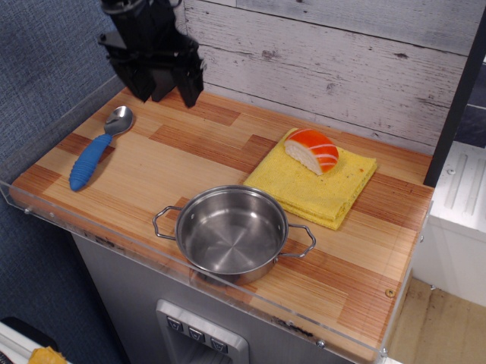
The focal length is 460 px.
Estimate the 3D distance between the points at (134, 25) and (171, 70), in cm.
5.5
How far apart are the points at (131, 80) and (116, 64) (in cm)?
2.2
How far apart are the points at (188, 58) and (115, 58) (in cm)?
7.6
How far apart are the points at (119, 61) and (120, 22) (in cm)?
5.1
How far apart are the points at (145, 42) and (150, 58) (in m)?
0.031
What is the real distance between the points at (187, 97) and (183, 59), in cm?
4.0
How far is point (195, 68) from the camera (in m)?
0.398
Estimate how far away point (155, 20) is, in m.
0.384
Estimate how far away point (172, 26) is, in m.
0.404
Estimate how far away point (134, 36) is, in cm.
38.3
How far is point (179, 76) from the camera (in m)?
0.400
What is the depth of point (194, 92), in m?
0.416
